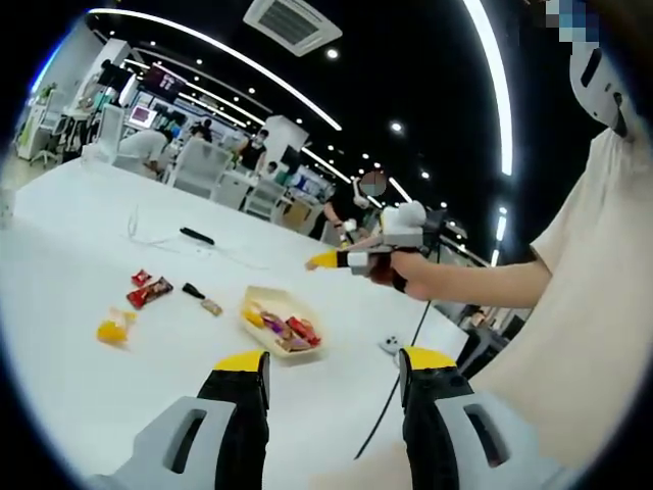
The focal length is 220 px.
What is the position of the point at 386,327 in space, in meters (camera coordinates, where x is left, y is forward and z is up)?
(-0.204, 0.747, -0.283)

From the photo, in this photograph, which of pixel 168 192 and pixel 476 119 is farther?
pixel 476 119

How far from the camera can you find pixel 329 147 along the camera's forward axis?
514.3cm

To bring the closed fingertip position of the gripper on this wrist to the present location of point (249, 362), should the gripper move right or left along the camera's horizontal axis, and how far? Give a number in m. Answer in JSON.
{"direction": "left", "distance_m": 0.037}

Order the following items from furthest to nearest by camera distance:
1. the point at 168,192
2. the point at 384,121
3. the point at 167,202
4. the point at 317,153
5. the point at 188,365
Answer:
1. the point at 317,153
2. the point at 384,121
3. the point at 168,192
4. the point at 167,202
5. the point at 188,365

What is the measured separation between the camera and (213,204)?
0.969 m

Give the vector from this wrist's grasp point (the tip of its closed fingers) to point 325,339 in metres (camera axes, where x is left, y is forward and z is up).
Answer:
(0.009, 0.354, -0.158)

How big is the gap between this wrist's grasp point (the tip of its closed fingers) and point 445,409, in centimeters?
8.5

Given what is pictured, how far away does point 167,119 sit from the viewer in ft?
12.088

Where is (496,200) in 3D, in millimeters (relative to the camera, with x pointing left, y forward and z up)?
(-3417, 3422, 1024)

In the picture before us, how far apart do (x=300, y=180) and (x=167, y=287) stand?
5.144m

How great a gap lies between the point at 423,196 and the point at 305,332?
17.512 ft

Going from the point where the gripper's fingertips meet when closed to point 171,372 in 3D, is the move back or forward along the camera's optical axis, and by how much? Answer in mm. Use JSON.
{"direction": "forward", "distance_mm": 67}

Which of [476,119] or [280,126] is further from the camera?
[280,126]

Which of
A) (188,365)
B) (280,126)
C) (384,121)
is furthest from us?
(280,126)

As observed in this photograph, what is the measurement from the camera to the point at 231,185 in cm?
249.4

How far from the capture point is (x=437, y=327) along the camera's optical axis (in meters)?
1.114

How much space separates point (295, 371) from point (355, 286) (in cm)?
71.9

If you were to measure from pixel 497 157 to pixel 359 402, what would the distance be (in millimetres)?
3804

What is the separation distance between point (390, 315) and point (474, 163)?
3.629 m

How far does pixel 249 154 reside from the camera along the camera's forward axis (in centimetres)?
350.1

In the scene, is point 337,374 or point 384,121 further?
point 384,121

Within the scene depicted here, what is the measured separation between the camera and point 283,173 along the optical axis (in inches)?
150.04

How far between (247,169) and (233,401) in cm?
400.8

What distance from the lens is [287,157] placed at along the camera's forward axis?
12.003 ft

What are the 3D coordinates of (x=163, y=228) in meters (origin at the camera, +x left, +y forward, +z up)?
(0.478, 0.483, 0.063)

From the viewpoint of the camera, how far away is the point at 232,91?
13.395 feet
